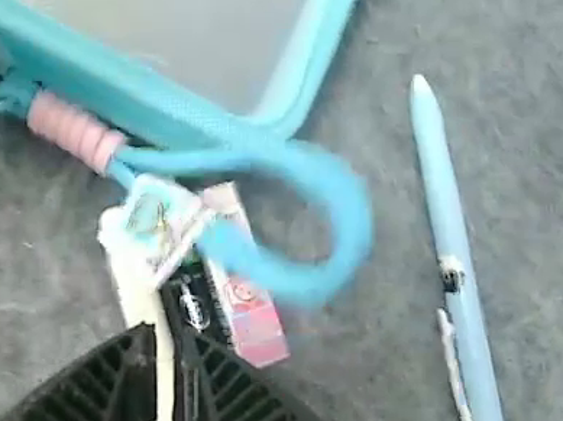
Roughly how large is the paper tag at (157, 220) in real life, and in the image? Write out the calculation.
Physical size ≈ 2.8 cm
Edge pixels: (129, 254), (184, 189)
Size in pixels = √((184 - 129)² + (254 - 189)²) = 85 px
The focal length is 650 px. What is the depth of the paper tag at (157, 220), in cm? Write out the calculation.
Depth = focal length × physical size / size in pixels = 650 × 2.8 / 85 = 21.4 cm
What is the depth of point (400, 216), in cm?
24.2
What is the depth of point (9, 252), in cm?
21.2
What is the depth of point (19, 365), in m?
0.205
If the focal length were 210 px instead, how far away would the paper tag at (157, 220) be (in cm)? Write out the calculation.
Depth = focal length × physical size / size in pixels = 210 × 2.8 / 85 = 6.9 cm
